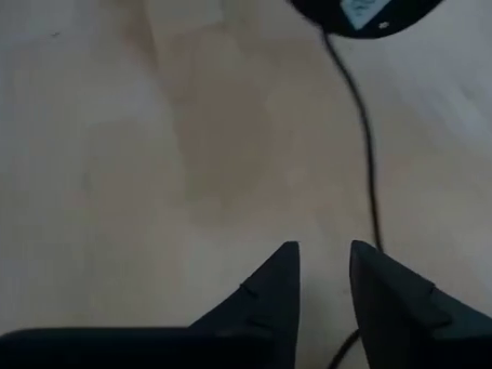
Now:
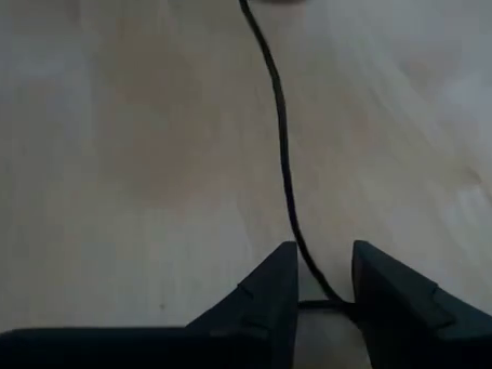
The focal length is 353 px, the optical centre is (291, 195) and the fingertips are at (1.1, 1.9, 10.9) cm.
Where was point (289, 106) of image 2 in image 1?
[376, 134]
